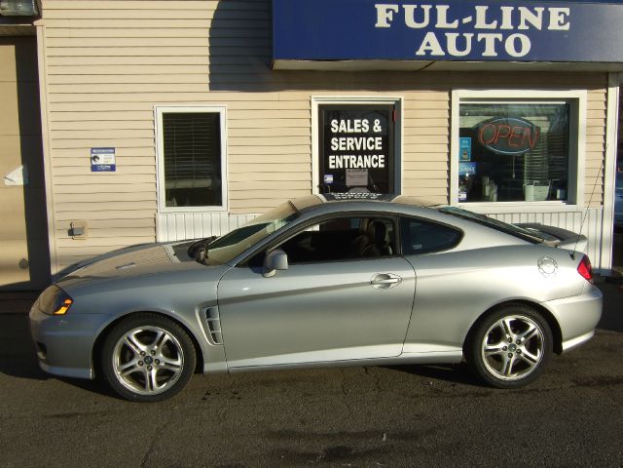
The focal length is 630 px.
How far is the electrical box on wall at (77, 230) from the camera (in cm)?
796.9
